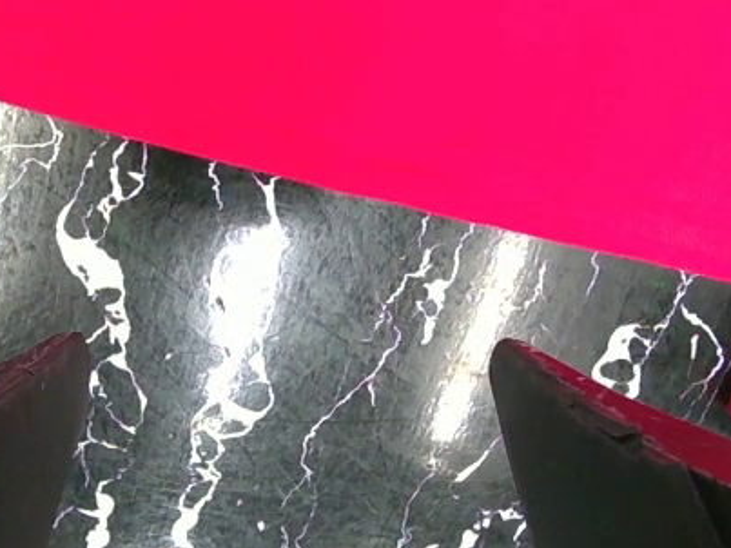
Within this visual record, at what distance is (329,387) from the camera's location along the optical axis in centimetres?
27.5

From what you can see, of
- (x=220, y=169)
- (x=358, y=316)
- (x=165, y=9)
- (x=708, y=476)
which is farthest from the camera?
(x=358, y=316)

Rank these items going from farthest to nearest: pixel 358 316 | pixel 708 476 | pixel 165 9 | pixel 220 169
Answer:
pixel 358 316 > pixel 220 169 > pixel 165 9 > pixel 708 476

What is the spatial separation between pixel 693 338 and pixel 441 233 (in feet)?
0.417

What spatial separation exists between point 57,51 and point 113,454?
146 mm

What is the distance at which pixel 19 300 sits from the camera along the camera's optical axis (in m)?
0.233

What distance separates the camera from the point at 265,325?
0.260 meters

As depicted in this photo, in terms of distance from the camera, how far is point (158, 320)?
0.249 meters

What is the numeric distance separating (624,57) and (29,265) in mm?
222

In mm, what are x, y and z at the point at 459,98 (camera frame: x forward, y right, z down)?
(251, 33, -61)

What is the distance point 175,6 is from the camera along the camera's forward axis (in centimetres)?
21.7

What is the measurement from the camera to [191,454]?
10.59 inches

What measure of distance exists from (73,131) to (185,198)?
42 millimetres

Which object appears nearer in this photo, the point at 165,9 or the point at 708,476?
the point at 708,476

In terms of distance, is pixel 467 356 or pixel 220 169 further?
pixel 467 356

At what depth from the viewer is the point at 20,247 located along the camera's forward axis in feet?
0.748

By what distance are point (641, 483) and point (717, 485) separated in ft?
0.043

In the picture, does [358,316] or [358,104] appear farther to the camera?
[358,316]

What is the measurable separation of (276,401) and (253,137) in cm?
10.2

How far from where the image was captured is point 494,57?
0.250 m

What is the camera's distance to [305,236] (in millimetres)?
254

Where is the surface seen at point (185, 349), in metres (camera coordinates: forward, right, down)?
(0.255, -0.066, 0.028)

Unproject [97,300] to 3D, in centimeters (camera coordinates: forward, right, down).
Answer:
(24.0, -9.4, 0.9)
